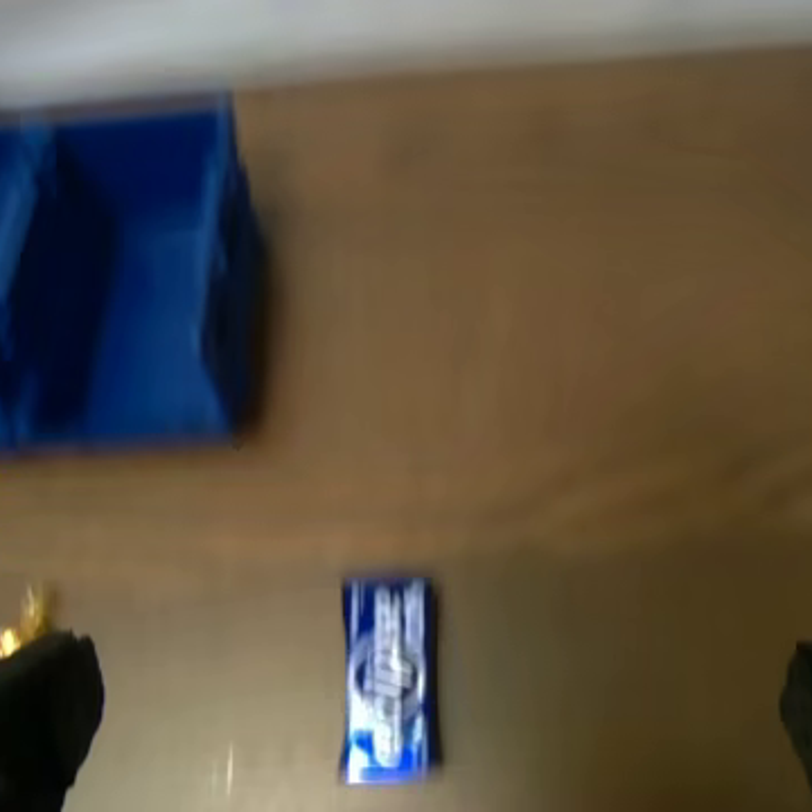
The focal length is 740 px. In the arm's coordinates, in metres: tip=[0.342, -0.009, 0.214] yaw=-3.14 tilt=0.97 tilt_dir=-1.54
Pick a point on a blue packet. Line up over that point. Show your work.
Blue packet: pixel (391, 731)
Where the gripper would land: (469, 743)
Error right in the picture ≈ -0.030 m
Error up in the picture ≈ 0.002 m
Picture right, in the arm's axes = (cos(yaw), sin(yaw)) = (cos(-3.14), sin(-3.14)) = (-1.000, -0.002)
Picture up, in the arm's axes = (-sin(yaw), cos(yaw)) = (0.002, -1.000)
Move = error right × picture right + error up × picture up = -0.030 × (-1.000, -0.002) + 0.002 × (0.002, -1.000) = (0.030, -0.002) m
Target = tip + move = (0.342, -0.009) + (0.030, -0.002) = (0.372, -0.011) m
Length of the move = √(0.030² + (-0.002)²) = 0.030 m
Lined up before moving (within 0.02 m)? 0.030 ≥ 0.02, so no
